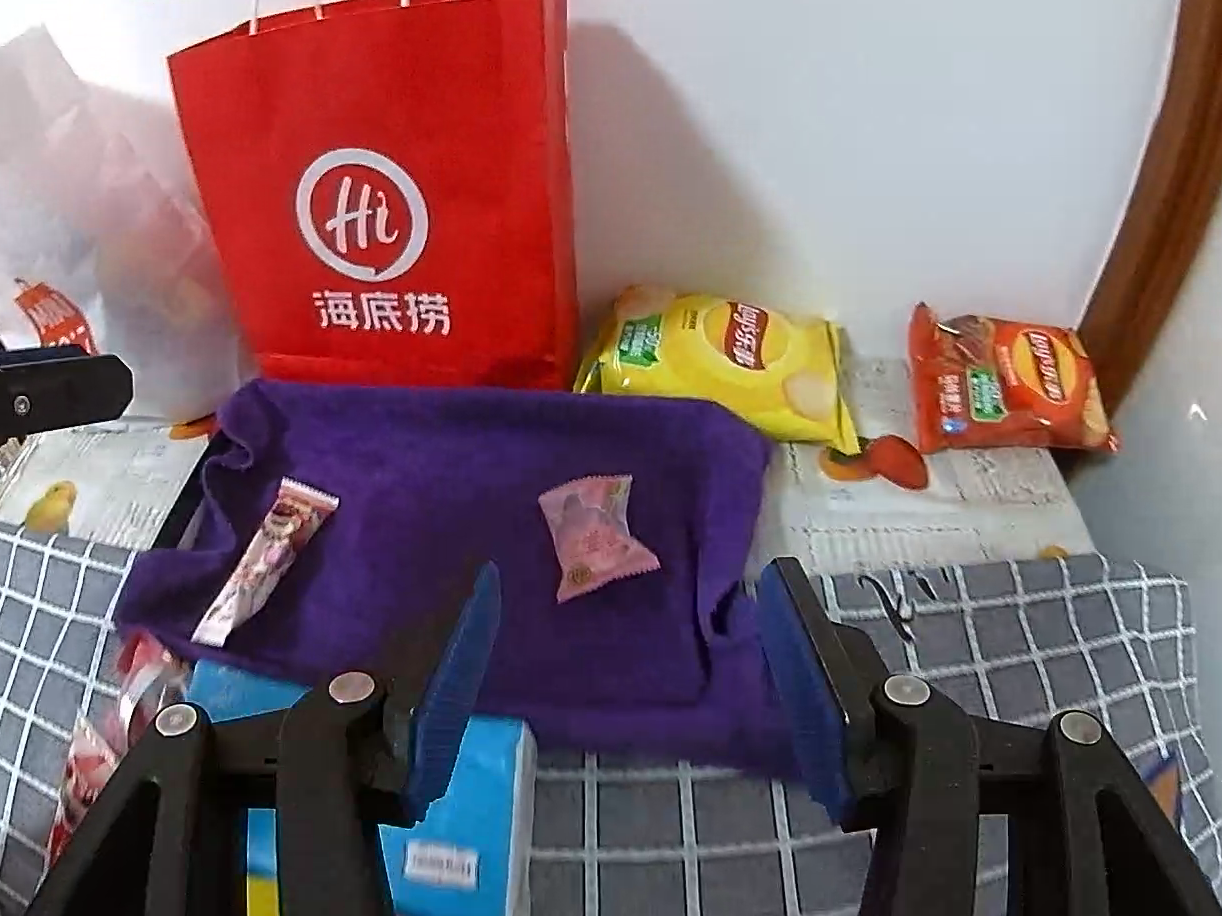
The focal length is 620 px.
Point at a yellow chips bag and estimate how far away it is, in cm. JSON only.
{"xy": [717, 361], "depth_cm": 40.2}
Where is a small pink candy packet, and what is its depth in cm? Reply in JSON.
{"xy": [592, 537], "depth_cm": 31.3}
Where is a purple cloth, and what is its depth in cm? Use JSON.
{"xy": [457, 491], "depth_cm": 36.0}
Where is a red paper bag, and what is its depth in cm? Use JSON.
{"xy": [386, 182], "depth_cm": 29.4}
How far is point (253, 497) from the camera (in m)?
0.337
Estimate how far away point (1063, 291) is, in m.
0.439
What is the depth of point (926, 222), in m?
0.413
